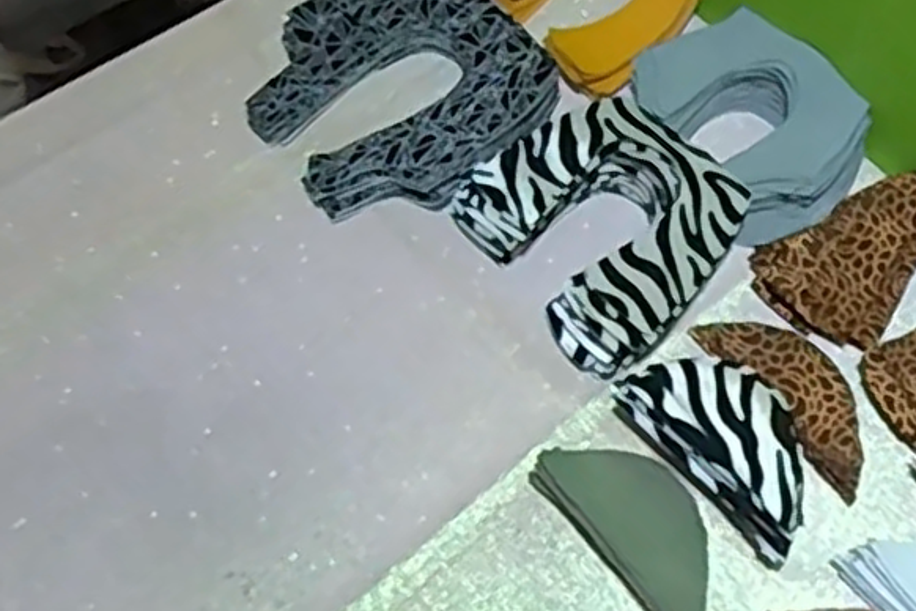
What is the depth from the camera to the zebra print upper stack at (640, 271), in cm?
64.3
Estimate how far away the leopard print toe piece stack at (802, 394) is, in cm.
59.6
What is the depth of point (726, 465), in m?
0.525
